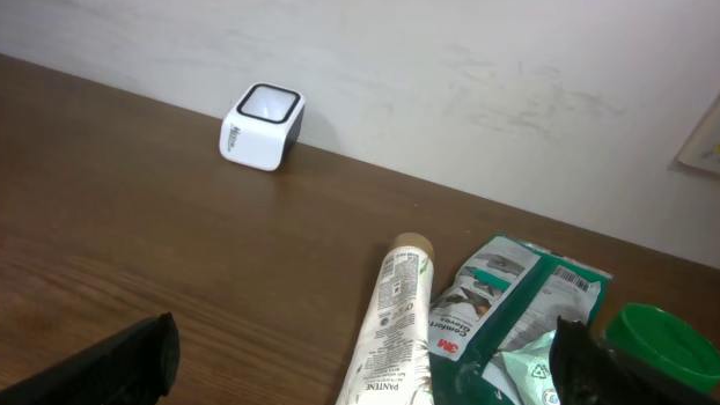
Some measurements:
- camera to the spot at pixel (x=72, y=365) distance pls
Tell me briefly.
- About 2.6 inches from the camera.
- Measure the straight-line distance from the spot at pixel (x=529, y=61) to the spot at pixel (x=72, y=365). Tell me briefly.
- 22.9 inches
- Along the viewing direction, how far away is the spot at pixel (x=529, y=61)? Tell me briefly.
- Roughly 20.5 inches from the viewpoint.
- I'm wondering how far the spot at pixel (x=31, y=192) is from the spot at pixel (x=449, y=334). Tell me briefly.
- My estimate is 16.8 inches.
- Who's closer to the camera, the spot at pixel (x=449, y=334) or the spot at pixel (x=31, y=192)? Tell me briefly.
- Pretty sure it's the spot at pixel (x=449, y=334).
- Could you work out the distance between the spot at pixel (x=484, y=108) and the spot at pixel (x=51, y=232)? Tell me briefly.
- Just about 21.4 inches.
